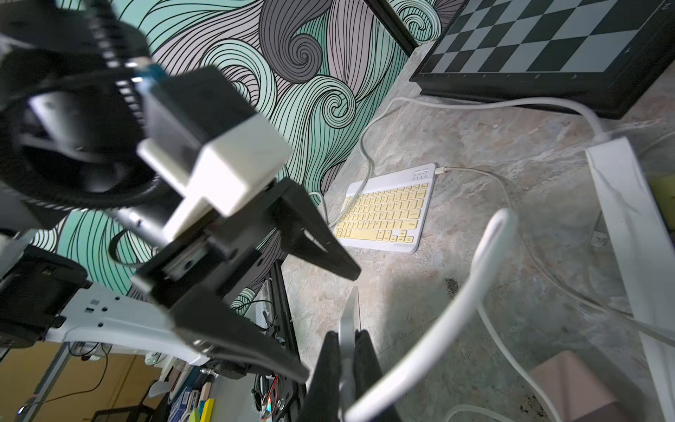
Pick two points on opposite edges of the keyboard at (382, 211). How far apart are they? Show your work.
Actual size ≈ 14.7 cm
Edge pixels: (378, 249), (387, 174)
Size in the image = √((387 − 378)² + (249 − 174)²) = 76 px
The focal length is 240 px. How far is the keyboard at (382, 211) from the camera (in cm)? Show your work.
Distance from the camera = focal length × actual size / size in the image = 240 × 14.7 / 76 = 46.4 cm
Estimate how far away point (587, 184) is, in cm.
22.4
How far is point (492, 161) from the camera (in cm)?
31.6
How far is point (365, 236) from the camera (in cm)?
45.2
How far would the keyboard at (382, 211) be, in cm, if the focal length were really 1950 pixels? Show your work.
Distance from the camera = focal length × actual size / size in the image = 1950 × 14.7 / 76 = 377.2 cm
